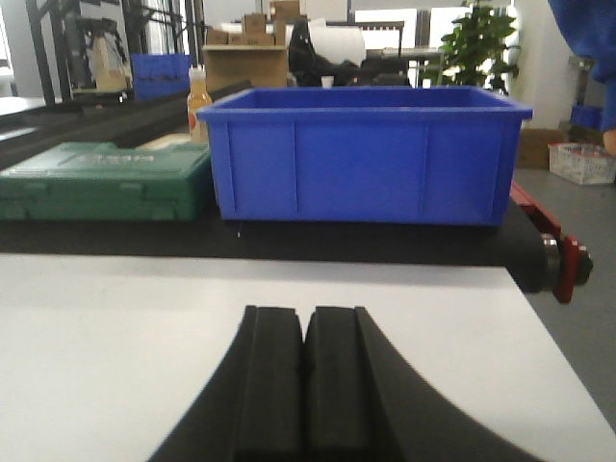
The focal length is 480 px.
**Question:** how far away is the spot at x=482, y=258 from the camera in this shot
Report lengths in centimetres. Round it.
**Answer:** Maybe 68 centimetres.

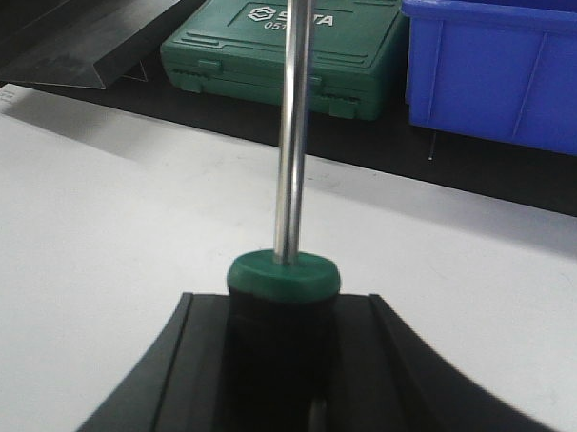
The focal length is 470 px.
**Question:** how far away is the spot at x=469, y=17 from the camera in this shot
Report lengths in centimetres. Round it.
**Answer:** Maybe 48 centimetres.

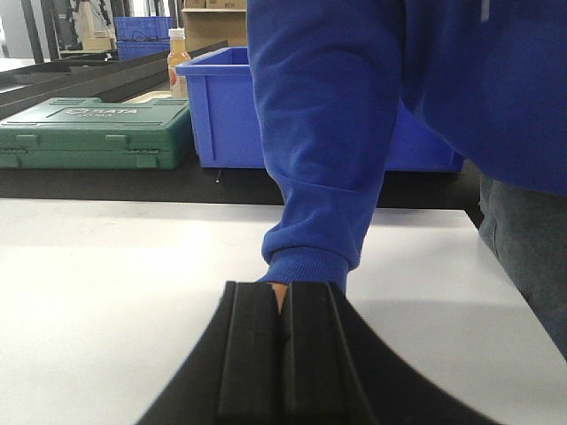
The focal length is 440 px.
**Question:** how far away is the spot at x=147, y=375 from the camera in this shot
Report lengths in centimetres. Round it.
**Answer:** Maybe 38 centimetres.

